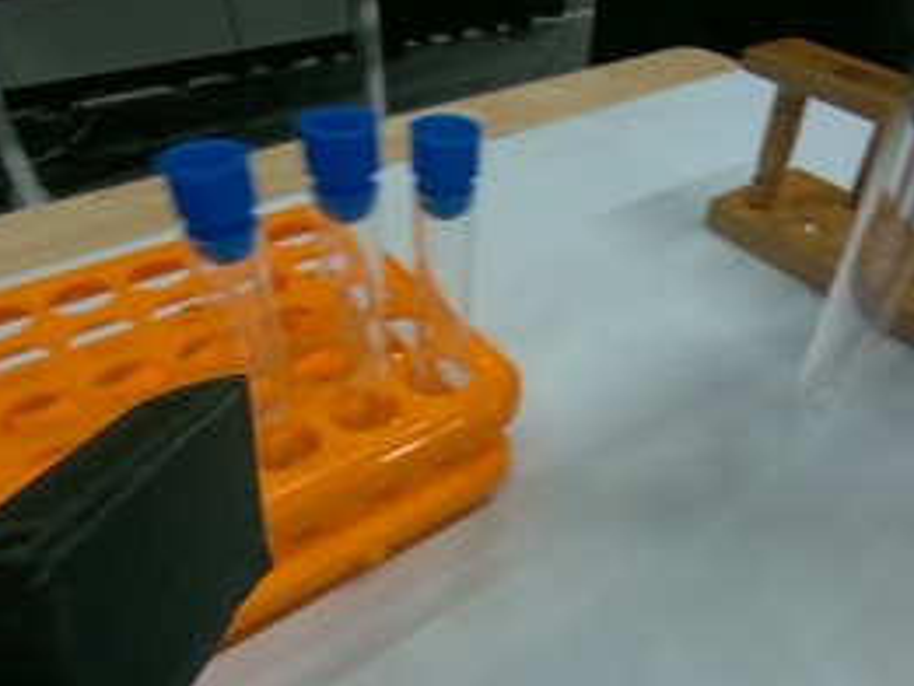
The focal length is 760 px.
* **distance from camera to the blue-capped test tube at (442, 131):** 166mm
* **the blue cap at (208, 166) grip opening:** 14mm
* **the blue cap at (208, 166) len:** 23mm
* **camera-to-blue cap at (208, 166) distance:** 137mm
